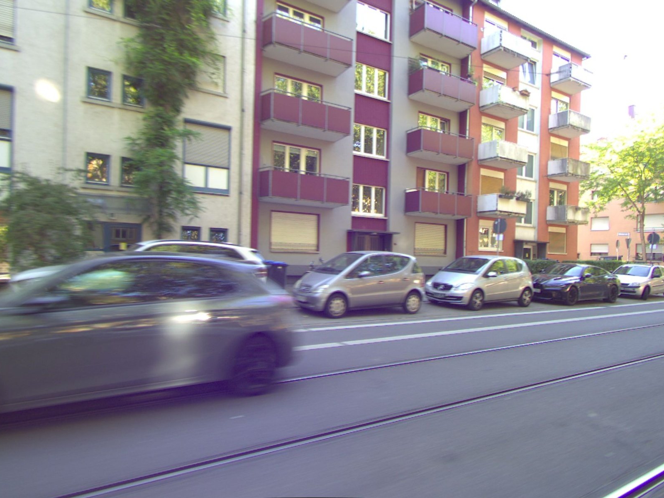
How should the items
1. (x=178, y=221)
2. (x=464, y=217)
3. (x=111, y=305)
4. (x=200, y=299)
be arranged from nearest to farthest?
1. (x=111, y=305)
2. (x=200, y=299)
3. (x=178, y=221)
4. (x=464, y=217)

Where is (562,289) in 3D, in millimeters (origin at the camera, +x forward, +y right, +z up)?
(14717, 8122, -1356)

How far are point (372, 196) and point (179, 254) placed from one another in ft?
56.6

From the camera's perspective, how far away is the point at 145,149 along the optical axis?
13.4 m

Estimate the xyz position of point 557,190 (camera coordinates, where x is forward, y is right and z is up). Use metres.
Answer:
(28.90, 15.56, 3.87)

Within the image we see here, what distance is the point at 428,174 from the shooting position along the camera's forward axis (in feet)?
71.5

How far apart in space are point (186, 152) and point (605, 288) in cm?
1664

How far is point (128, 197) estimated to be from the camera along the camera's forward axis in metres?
13.2

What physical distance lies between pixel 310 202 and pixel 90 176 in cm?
830

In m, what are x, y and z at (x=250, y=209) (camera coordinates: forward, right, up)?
(15.64, -3.17, 1.46)

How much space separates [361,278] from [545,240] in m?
21.0

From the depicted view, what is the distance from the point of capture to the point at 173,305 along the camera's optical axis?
12.4 ft

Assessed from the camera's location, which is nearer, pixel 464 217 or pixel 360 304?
pixel 360 304

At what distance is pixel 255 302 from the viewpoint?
167 inches

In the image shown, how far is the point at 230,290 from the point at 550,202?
26.3 m

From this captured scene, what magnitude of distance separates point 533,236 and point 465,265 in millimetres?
14762

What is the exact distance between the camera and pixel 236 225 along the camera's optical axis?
50.2 ft

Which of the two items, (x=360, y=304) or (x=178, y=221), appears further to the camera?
(x=178, y=221)

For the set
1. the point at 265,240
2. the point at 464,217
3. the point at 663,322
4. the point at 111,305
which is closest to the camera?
the point at 111,305

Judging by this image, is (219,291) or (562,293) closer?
(219,291)

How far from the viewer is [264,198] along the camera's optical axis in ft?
53.8

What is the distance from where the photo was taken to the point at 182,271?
14.2 feet

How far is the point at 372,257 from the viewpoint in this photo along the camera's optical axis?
10732 millimetres
